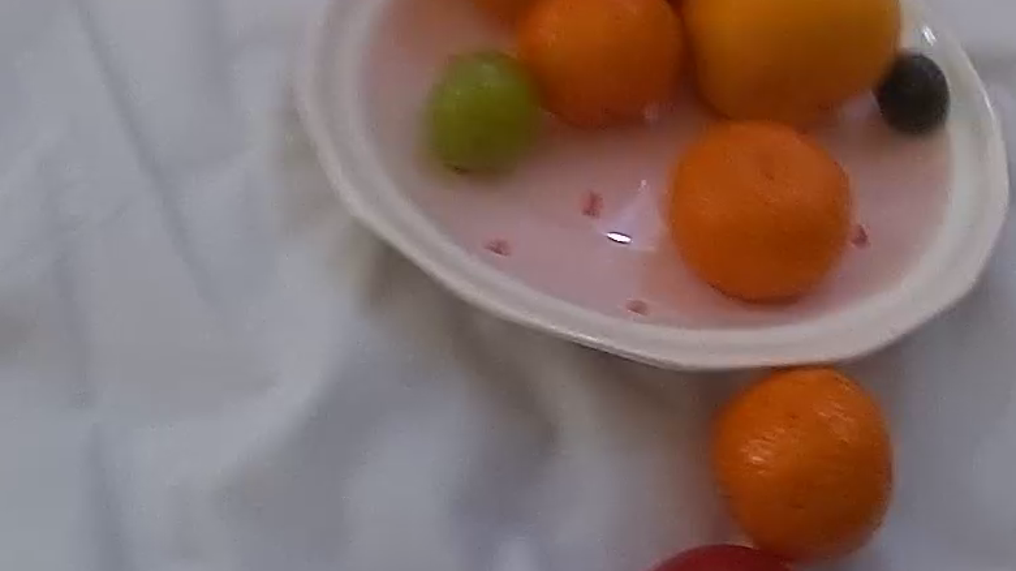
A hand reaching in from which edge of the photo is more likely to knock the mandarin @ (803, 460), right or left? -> Right
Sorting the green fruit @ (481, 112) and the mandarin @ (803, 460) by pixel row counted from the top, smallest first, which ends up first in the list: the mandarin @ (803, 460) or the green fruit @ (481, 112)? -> The green fruit
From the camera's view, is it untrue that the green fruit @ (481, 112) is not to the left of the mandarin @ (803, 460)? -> Yes
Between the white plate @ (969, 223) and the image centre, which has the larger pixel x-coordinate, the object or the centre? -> The object
